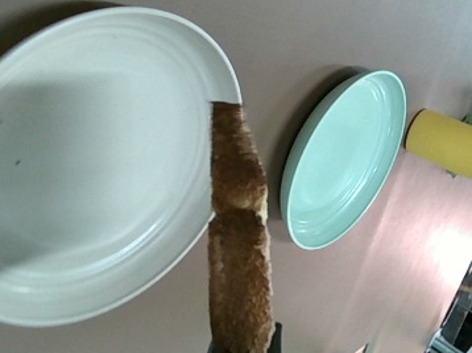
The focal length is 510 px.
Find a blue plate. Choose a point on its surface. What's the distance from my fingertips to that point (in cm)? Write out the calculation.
Where the fingertips would meet: pixel (248, 352), depth: about 16.4 cm
Blue plate: pixel (346, 148), depth: about 56.8 cm
Ahead = object depth - fingertip depth = 56.8 - 16.4 = 40.4 cm
Right of the fingertips: about 8.2 cm
Down from the fingertips: about -7.5 cm
Straight-line distance = sqrt(ahead^2 + right^2 + down^2) = sqrt(40.4^2 + 8.2^2 + (-7.5)^2) = 41.9 cm
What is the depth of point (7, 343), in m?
0.33
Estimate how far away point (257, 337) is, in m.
0.13
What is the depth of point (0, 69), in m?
0.23
